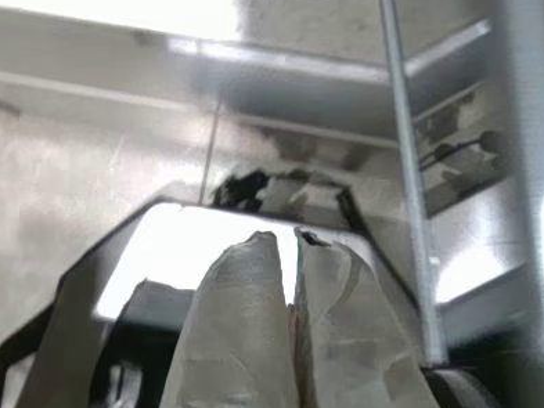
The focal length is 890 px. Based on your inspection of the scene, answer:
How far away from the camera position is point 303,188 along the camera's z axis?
1.106 m

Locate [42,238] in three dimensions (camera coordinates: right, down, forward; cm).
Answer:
(-31.7, 4.8, 120.7)

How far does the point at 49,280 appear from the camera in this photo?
121.1 centimetres

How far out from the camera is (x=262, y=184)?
1077 mm

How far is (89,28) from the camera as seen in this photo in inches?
16.64

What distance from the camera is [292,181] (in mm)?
1107

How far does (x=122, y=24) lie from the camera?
41.5 centimetres

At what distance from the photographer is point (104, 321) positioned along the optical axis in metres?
0.998

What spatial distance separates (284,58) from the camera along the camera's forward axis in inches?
16.07

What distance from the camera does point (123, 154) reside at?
3.893 ft

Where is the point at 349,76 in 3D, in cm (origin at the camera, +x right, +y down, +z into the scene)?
(3.3, -5.5, 40.5)

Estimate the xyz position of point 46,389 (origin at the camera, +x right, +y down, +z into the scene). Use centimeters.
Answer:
(-26.5, 21.6, 100.9)
